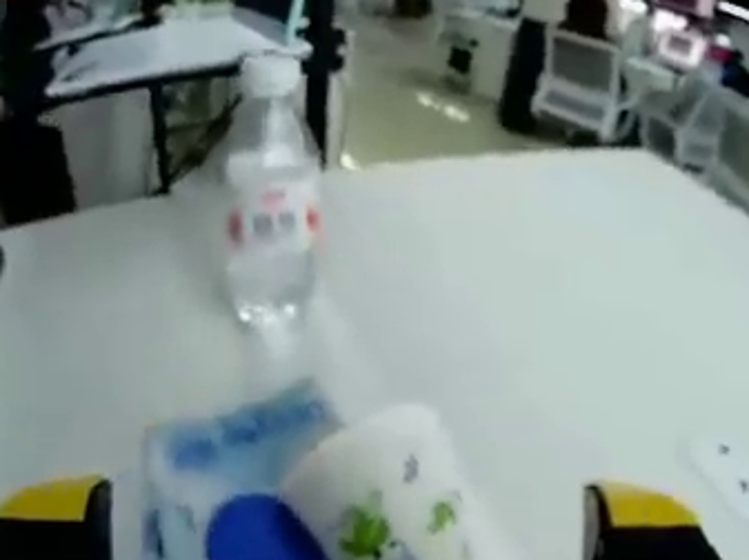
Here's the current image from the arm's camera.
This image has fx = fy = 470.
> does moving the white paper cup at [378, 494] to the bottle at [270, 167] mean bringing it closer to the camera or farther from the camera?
Farther
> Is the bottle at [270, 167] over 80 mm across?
Nope
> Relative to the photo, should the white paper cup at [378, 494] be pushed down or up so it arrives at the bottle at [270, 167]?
Up
